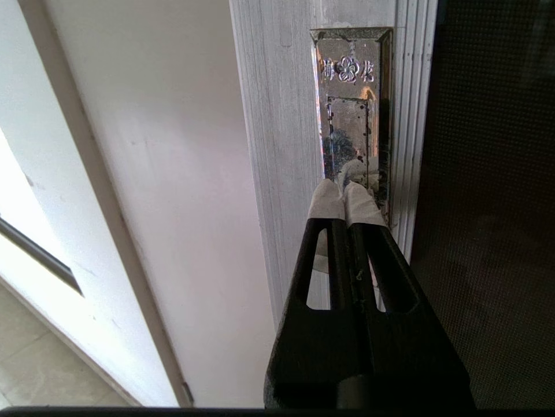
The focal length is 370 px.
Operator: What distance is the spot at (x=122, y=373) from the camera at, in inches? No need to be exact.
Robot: 58 inches.
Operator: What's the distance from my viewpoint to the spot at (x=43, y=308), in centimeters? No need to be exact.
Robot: 197 centimeters.
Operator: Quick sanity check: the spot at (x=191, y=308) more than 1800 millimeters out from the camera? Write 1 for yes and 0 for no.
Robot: 0
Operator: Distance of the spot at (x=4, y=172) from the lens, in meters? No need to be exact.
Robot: 1.42 meters.
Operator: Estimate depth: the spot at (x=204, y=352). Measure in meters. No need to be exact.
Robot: 0.90 meters.
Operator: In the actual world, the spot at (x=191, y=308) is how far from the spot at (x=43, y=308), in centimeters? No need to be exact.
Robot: 153 centimeters.
